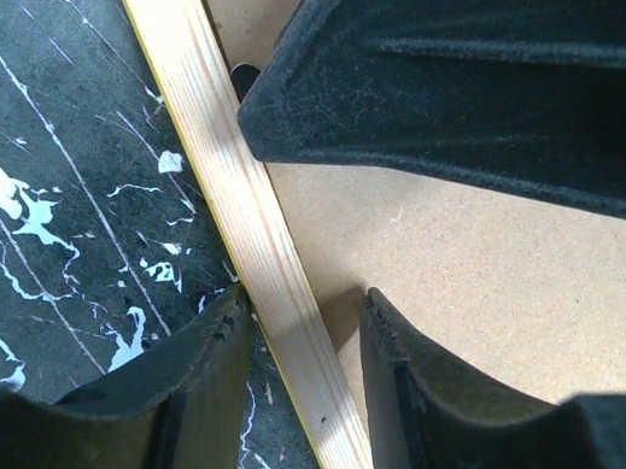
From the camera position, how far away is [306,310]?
0.147m

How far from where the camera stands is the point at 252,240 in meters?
0.138

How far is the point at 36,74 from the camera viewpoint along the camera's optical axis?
12.4cm

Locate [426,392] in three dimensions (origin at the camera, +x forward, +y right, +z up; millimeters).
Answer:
(75, 16, -23)

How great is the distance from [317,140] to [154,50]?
51 millimetres

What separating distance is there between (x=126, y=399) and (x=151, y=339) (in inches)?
3.08

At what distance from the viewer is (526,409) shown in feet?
0.230

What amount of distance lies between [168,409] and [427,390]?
37 mm

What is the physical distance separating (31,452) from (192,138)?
0.097m

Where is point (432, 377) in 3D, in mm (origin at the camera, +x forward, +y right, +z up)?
(82, 19, -23)

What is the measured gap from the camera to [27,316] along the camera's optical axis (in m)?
0.135

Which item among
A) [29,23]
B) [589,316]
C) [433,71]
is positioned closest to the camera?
[433,71]

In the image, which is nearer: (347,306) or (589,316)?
(347,306)

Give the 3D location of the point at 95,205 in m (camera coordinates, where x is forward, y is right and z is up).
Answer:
(0.134, -0.056, 0.007)

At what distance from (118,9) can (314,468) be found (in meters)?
0.147

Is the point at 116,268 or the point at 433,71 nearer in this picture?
the point at 433,71

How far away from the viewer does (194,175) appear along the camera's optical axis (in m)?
0.140

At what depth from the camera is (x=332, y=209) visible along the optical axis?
0.470 feet

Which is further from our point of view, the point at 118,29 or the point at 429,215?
the point at 429,215

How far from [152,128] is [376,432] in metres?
0.091

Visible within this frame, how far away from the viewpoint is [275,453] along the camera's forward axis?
6.52 inches

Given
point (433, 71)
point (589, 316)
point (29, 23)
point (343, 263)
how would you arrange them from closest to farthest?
point (433, 71) → point (29, 23) → point (343, 263) → point (589, 316)

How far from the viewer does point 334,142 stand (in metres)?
0.098
